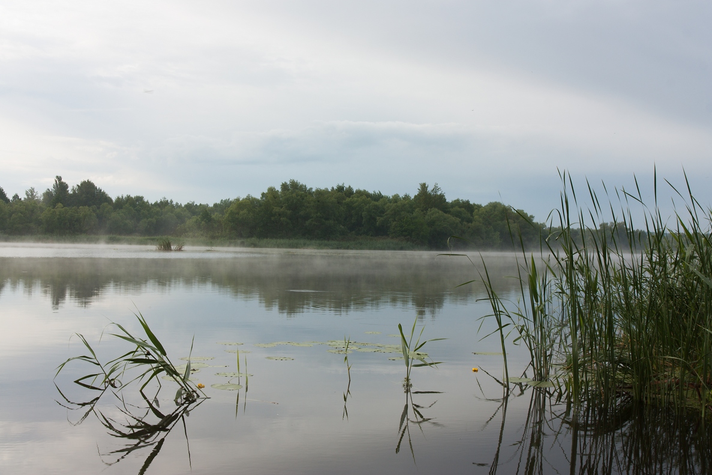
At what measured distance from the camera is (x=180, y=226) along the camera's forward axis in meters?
74.8

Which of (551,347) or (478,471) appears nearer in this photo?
(478,471)

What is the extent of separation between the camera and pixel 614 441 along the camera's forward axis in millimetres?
3183

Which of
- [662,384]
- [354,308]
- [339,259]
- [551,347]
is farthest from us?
[339,259]

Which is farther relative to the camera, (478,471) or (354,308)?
(354,308)

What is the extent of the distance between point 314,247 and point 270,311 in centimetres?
5018

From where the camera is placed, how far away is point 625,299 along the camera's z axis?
3.61 metres

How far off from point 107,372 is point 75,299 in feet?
16.0

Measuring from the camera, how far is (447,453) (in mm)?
2941

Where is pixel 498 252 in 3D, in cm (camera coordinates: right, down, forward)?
(1666, 177, 6515)

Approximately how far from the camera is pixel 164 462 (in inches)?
107

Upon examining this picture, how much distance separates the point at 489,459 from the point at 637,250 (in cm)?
256

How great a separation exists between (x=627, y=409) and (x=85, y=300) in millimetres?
7594

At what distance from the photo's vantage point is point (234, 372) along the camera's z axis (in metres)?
4.37

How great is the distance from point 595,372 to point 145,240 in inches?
2211

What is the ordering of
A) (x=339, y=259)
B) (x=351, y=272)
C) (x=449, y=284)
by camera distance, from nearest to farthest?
(x=449, y=284) → (x=351, y=272) → (x=339, y=259)

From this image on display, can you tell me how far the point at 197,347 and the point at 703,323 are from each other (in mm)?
4136

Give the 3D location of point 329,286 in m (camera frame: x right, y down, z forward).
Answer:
(-0.59, 1.09, 12.40)

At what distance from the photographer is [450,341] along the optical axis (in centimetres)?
603

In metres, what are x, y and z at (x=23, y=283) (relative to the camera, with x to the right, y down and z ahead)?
(-6.50, 0.89, 10.86)

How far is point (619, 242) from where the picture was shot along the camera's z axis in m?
4.34

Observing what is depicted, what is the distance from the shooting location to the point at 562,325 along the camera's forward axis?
446 centimetres

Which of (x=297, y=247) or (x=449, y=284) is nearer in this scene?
(x=449, y=284)
